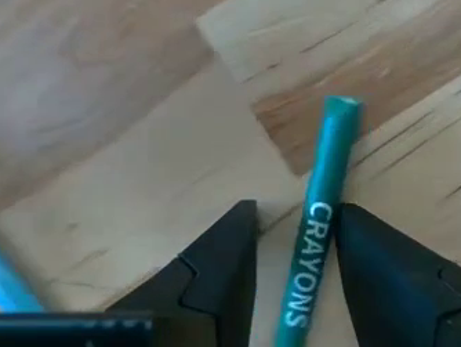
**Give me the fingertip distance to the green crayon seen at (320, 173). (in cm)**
1.6 cm away.

